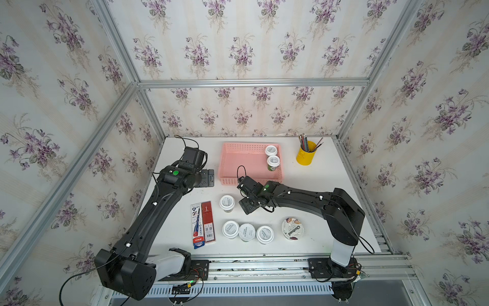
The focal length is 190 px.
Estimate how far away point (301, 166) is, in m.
1.080
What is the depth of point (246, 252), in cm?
79.4
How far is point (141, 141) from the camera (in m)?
1.030
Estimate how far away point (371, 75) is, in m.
0.939
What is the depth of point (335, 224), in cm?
46.2
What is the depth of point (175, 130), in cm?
122.7
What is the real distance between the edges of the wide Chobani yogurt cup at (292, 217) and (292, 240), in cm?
9.5
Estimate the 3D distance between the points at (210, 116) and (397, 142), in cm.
96.9
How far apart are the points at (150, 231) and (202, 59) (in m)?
0.791
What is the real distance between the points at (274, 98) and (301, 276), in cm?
87.0
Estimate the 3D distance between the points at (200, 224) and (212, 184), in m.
0.264
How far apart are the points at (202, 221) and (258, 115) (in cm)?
68.3
